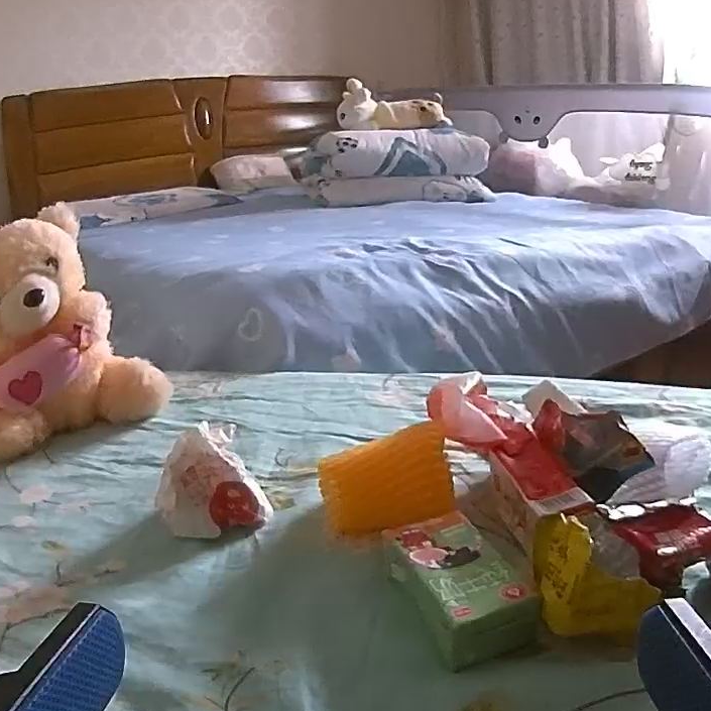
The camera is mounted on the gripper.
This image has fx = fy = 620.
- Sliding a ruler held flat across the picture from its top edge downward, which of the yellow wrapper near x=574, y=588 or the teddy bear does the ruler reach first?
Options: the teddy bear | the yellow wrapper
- the teddy bear
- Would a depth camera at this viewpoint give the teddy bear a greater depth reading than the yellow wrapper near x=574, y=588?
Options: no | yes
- yes
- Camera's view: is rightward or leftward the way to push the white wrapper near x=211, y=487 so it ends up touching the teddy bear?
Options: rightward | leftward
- leftward
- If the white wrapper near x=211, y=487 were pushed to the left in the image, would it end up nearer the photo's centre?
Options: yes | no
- no
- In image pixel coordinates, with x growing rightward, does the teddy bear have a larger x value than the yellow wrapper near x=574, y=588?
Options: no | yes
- no
